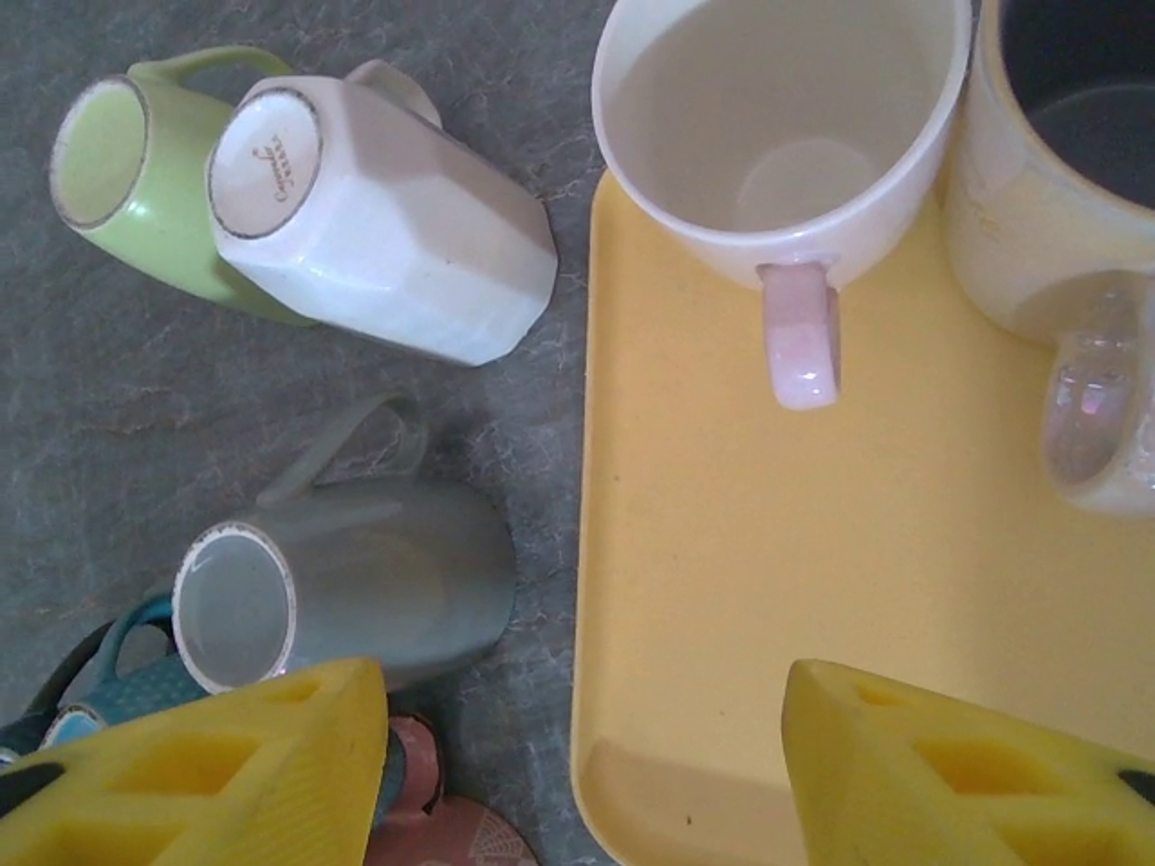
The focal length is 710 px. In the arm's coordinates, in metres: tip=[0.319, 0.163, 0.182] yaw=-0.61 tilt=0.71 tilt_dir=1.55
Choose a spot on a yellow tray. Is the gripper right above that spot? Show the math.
Yellow tray: pixel (885, 533)
Going straight down, the gripper lands at: (792, 581)
Error right in the picture ≈ 0.030 m
Error up in the picture ≈ 0.016 m
Picture right, in the arm's axes = (cos(yaw), sin(yaw)) = (cos(-0.61), sin(-0.61)) = (0.820, -0.573)
Picture up, in the arm's axes = (-sin(yaw), cos(yaw)) = (0.573, 0.820)
Move = error right × picture right + error up × picture up = 0.030 × (0.820, -0.573) + 0.016 × (0.573, 0.820) = (0.034, -0.004) m
New position = tip + move = (0.319, 0.163) + (0.034, -0.004) = (0.353, 0.159) m
Length of the move = √(0.034² + (-0.004)²) = 0.034 m
Lined up (within 0.02 m)? 0.034 ≥ 0.02, so no
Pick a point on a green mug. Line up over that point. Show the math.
Green mug: pixel (138, 136)
Going straight down, the gripper lands at: (792, 581)
Error right in the picture ≈ -0.198 m
Error up in the picture ≈ 0.153 m
Picture right, in the arm's axes = (cos(yaw), sin(yaw)) = (cos(-0.61), sin(-0.61)) = (0.820, -0.573)
Picture up, in the arm's axes = (-sin(yaw), cos(yaw)) = (0.573, 0.820)
Move = error right × picture right + error up × picture up = -0.198 × (0.820, -0.573) + 0.153 × (0.573, 0.820) = (-0.075, 0.239) m
New position = tip + move = (0.319, 0.163) + (-0.075, 0.239) = (0.244, 0.402) m
Length of the move = √((-0.075)² + 0.239²) = 0.250 m
Already lined up (within 0.02 m)? 0.250 ≥ 0.02, so no
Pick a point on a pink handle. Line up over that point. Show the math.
Pink handle: pixel (803, 341)
Going straight down, the gripper lands at: (792, 581)
Error right in the picture ≈ 0.019 m
Error up in the picture ≈ 0.062 m
Picture right, in the arm's axes = (cos(yaw), sin(yaw)) = (cos(-0.61), sin(-0.61)) = (0.820, -0.573)
Picture up, in the arm's axes = (-sin(yaw), cos(yaw)) = (0.573, 0.820)
Move = error right × picture right + error up × picture up = 0.019 × (0.820, -0.573) + 0.062 × (0.573, 0.820) = (0.051, 0.040) m
New position = tip + move = (0.319, 0.163) + (0.051, 0.040) = (0.370, 0.203) m
Length of the move = √(0.051² + 0.040²) = 0.065 m
Already lined up (within 0.02 m)? 0.065 ≥ 0.02, so no
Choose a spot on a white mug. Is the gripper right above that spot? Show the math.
White mug: pixel (354, 211)
Going straight down, the gripper lands at: (792, 581)
Error right in the picture ≈ -0.100 m
Error up in the picture ≈ 0.108 m
Picture right, in the arm's axes = (cos(yaw), sin(yaw)) = (cos(-0.61), sin(-0.61)) = (0.820, -0.573)
Picture up, in the arm's axes = (-sin(yaw), cos(yaw)) = (0.573, 0.820)
Move = error right × picture right + error up × picture up = -0.100 × (0.820, -0.573) + 0.108 × (0.573, 0.820) = (-0.020, 0.146) m
New position = tip + move = (0.319, 0.163) + (-0.020, 0.146) = (0.299, 0.309) m
Length of the move = √((-0.020)² + 0.146²) = 0.147 m
Lined up (within 0.02 m)? 0.147 ≥ 0.02, so no
